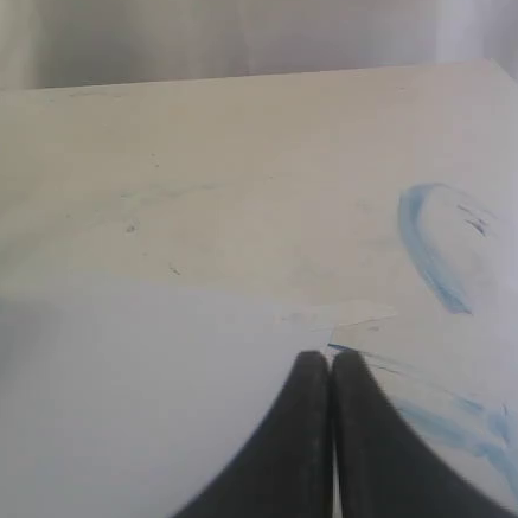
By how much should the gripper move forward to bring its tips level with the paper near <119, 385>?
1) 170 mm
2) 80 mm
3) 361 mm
1
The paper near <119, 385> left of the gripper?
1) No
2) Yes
2
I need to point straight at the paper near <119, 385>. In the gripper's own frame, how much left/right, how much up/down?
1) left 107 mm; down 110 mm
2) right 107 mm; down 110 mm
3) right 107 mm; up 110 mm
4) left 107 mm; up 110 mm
1
